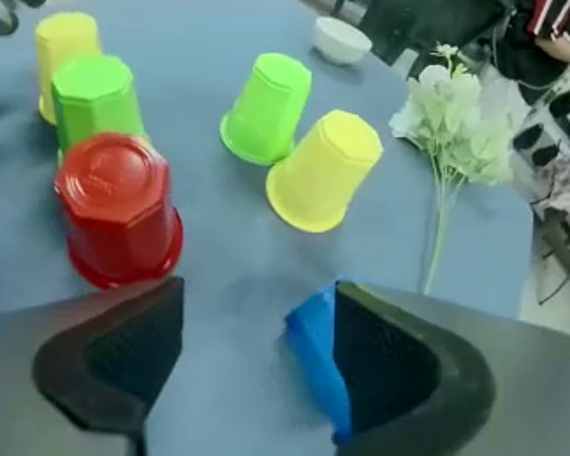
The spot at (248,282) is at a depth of 18.3 cm.
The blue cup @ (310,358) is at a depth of 16.0 cm.
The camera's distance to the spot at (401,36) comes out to 82.2 cm.
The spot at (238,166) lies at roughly 21.9 cm from the camera.
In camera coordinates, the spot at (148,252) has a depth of 12.0 cm.
